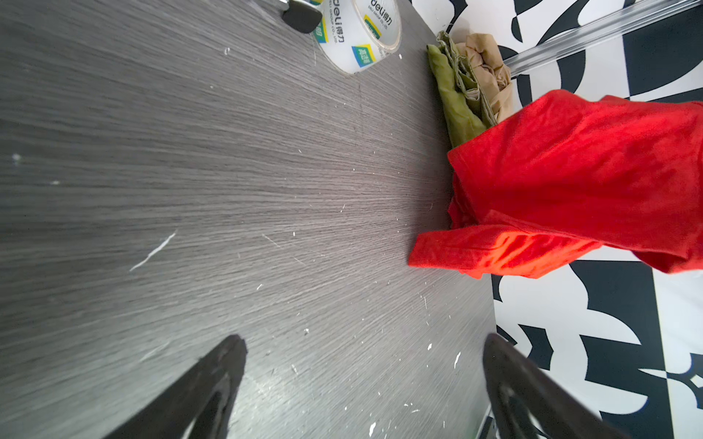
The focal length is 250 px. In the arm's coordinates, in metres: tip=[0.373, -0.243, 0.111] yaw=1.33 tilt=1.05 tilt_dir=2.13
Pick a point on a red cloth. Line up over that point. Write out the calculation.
Red cloth: at (582, 176)
Spot straight below the gripper: (239, 321)
Error right in the image ≈ 0.286 m
Error up in the image ≈ 0.122 m
Image right, in the arm's axes = (cos(yaw), sin(yaw)) = (cos(1.33), sin(1.33)) = (0.238, 0.971)
Image up, in the arm's axes = (-sin(yaw), cos(yaw)) = (-0.971, 0.238)
Move = error right × image right + error up × image up = 0.286 × (0.238, 0.971) + 0.122 × (-0.971, 0.238) = (-0.050, 0.307) m
New position = tip + move = (0.373, -0.243) + (-0.050, 0.307) = (0.323, 0.064) m
Distance to move = √((-0.050)² + 0.307²) = 0.311 m
Lined up already (within 0.02 m)? 0.311 ≥ 0.02, so no
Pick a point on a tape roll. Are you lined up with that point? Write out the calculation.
Tape roll: at (357, 31)
Spot straight below the gripper: (239, 321)
Error right in the image ≈ 0.060 m
Error up in the image ≈ 0.217 m
Image right, in the arm's axes = (cos(yaw), sin(yaw)) = (cos(1.33), sin(1.33)) = (0.238, 0.971)
Image up, in the arm's axes = (-sin(yaw), cos(yaw)) = (-0.971, 0.238)
Move = error right × image right + error up × image up = 0.060 × (0.238, 0.971) + 0.217 × (-0.971, 0.238) = (-0.196, 0.110) m
New position = tip + move = (0.373, -0.243) + (-0.196, 0.110) = (0.177, -0.133) m
Distance to move = √((-0.196)² + 0.110²) = 0.225 m
Lined up (within 0.02 m)? 0.225 ≥ 0.02, so no
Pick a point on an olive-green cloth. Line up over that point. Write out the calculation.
Olive-green cloth: at (469, 116)
Spot straight below the gripper: (239, 321)
Error right in the image ≈ 0.319 m
Error up in the image ≈ 0.253 m
Image right, in the arm's axes = (cos(yaw), sin(yaw)) = (cos(1.33), sin(1.33)) = (0.238, 0.971)
Image up, in the arm's axes = (-sin(yaw), cos(yaw)) = (-0.971, 0.238)
Move = error right × image right + error up × image up = 0.319 × (0.238, 0.971) + 0.253 × (-0.971, 0.238) = (-0.170, 0.370) m
New position = tip + move = (0.373, -0.243) + (-0.170, 0.370) = (0.203, 0.127) m
Distance to move = √((-0.170)² + 0.370²) = 0.407 m
Lined up already (within 0.02 m)? 0.407 ≥ 0.02, so no
